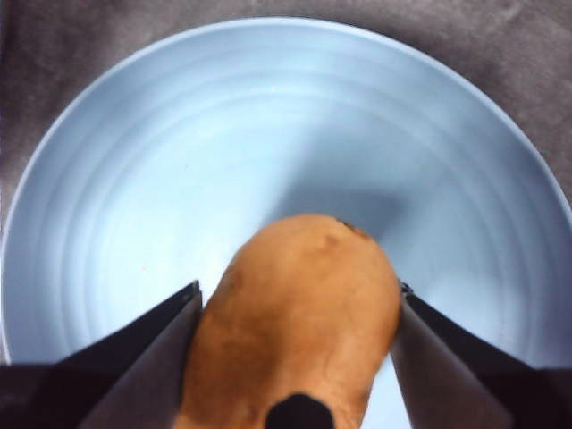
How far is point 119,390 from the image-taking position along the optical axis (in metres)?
0.077

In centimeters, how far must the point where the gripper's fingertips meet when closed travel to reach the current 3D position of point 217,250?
3.8

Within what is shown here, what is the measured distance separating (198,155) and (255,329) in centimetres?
7.8

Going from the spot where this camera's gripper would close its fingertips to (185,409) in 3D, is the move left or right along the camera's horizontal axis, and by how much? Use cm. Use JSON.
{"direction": "left", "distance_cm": 2.7}

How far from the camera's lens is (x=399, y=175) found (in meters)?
0.140

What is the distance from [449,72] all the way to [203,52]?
73 millimetres

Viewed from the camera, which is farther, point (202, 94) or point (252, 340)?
point (202, 94)

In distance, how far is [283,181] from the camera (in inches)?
5.80

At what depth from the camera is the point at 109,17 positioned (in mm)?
150

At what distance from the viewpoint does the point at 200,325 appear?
108 millimetres

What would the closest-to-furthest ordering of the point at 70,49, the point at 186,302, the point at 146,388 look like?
1. the point at 146,388
2. the point at 186,302
3. the point at 70,49

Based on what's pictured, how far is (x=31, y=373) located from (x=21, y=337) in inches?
4.63

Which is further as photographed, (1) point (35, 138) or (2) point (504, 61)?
(1) point (35, 138)

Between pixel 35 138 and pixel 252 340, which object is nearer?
pixel 252 340

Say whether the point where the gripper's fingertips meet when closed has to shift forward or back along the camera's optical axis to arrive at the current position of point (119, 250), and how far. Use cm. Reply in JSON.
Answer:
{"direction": "forward", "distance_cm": 2.4}

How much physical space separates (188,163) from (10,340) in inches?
3.63

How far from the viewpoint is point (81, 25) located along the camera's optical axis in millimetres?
152

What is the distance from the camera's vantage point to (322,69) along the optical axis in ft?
0.419

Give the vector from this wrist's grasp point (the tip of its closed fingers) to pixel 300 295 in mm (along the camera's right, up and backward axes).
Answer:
(2, 7, 41)

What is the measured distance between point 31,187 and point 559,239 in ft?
0.565

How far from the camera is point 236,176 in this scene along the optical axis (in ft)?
0.489

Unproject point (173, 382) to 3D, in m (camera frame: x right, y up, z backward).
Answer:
(-0.031, -0.044, -0.105)

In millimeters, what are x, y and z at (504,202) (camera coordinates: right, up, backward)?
(68, 4, -131)

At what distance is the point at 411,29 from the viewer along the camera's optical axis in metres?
0.135

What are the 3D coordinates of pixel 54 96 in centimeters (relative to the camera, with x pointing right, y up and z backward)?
(-9.3, 4.5, -15.7)

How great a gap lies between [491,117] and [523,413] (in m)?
0.082

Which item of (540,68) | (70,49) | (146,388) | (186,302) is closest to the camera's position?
(146,388)
